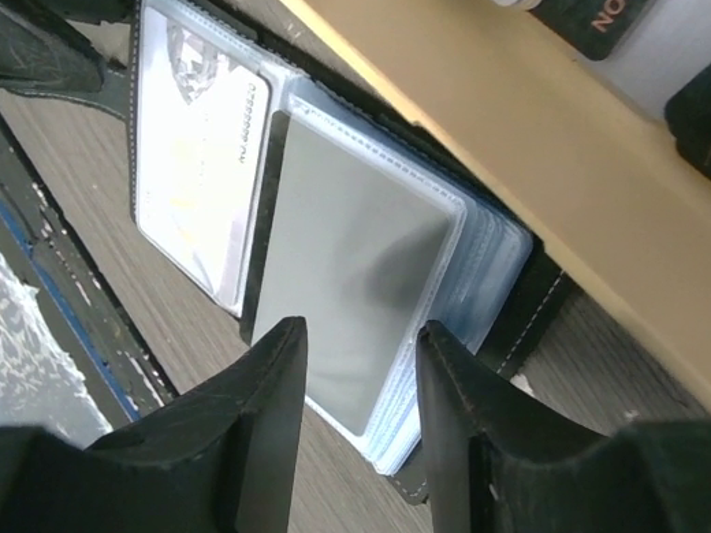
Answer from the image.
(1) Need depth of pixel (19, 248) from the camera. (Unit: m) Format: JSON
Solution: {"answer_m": 0.353}
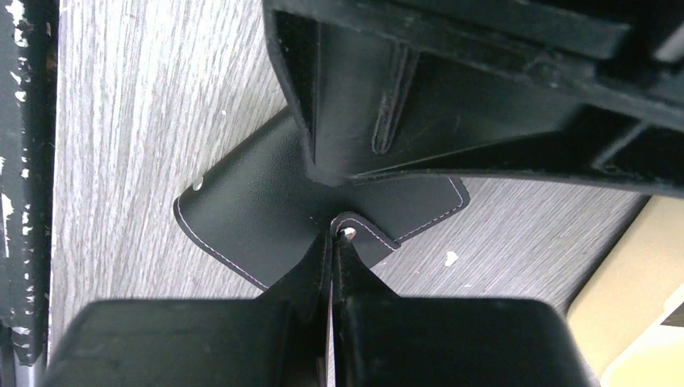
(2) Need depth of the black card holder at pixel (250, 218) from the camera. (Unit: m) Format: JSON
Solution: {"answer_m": 0.144}
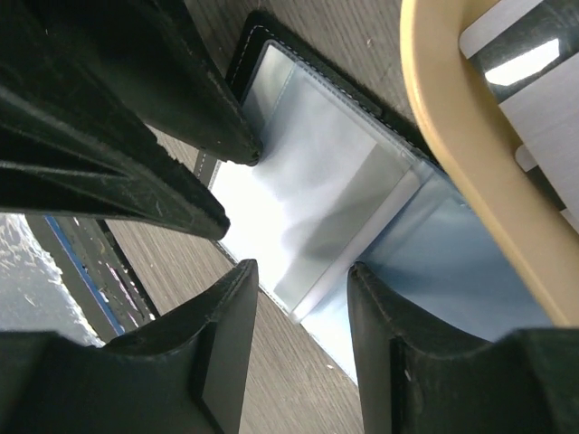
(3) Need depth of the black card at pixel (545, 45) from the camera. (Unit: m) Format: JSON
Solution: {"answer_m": 0.078}
